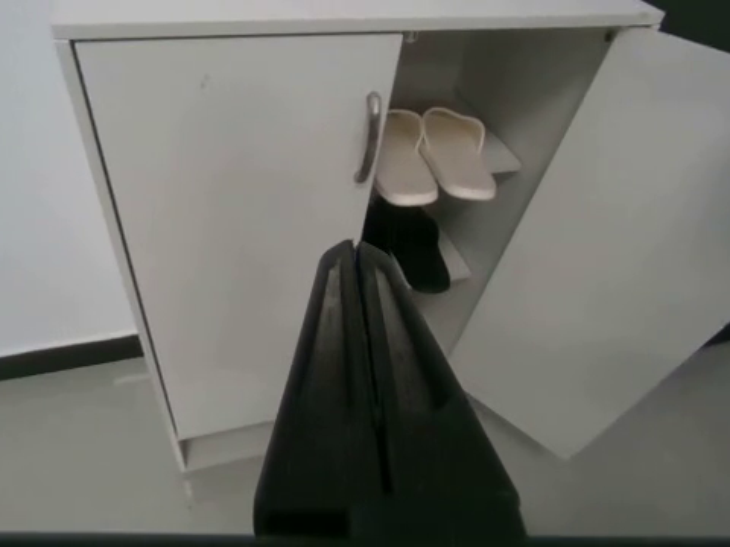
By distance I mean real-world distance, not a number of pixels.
how far apart pixel (709,52) and pixel (724,335)
1.167 metres.
Give me the depth of pixel (724,335).
1.412 metres.
Looking at this photo, what's the depth of pixel (504,73)?
0.739 metres.
Not the pixel distance, the real one: how far is pixel (606,259) from pixel (165,107)?
0.561 metres.
Need depth of pixel (606,259) from the camera.
0.670 metres.
Depth to pixel (709,52), please.
0.504 metres.
From where this photo was taken, how far away is pixel (165,107)?
0.395 metres.
